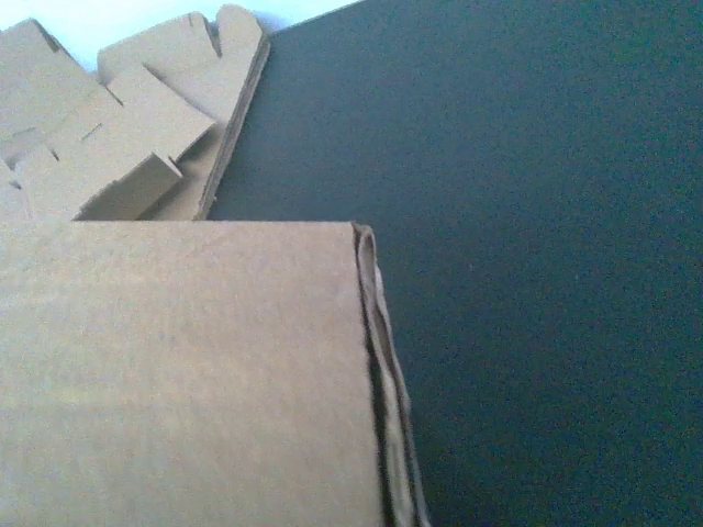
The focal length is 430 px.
> How far does the surface at (x=220, y=53) lie from the point of view of this shot?
Approximately 470mm
> Is it the case that the surface at (x=423, y=439) lies farther from the camera than the surface at (x=371, y=113)? Return a boolean.
False
> Length of the straight line joining the surface at (x=423, y=439) and the surface at (x=247, y=136)?
Approximately 287mm
> I want to know how far the surface at (x=450, y=467) is from the surface at (x=220, y=53).
Approximately 470mm
> What's the range from the camera to the surface at (x=450, y=467)?
Approximately 169mm
> please estimate depth for the surface at (x=534, y=309)
Approximately 192mm
> Is the surface at (x=640, y=348) more remote from the camera than the surface at (x=247, y=136)? Return a boolean.
False
